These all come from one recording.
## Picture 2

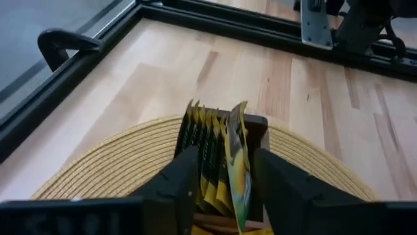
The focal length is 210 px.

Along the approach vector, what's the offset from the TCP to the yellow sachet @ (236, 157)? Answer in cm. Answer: approximately 2.3 centimeters
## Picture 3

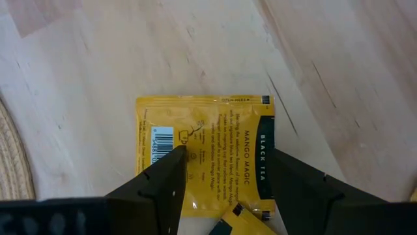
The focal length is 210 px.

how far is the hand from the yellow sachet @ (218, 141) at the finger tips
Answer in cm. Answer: approximately 1.0 centimeters
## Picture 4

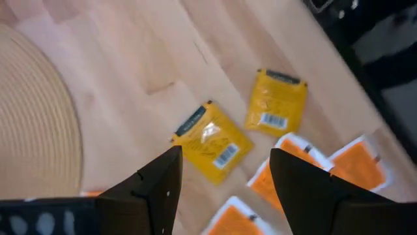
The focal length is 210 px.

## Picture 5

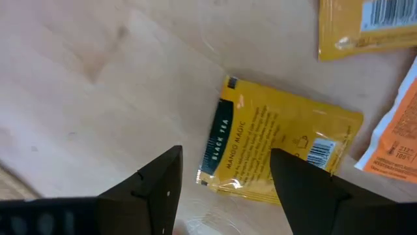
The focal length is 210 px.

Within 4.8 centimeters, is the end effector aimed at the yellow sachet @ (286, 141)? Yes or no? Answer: yes
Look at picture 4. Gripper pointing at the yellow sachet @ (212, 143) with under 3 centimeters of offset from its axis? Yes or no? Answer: no
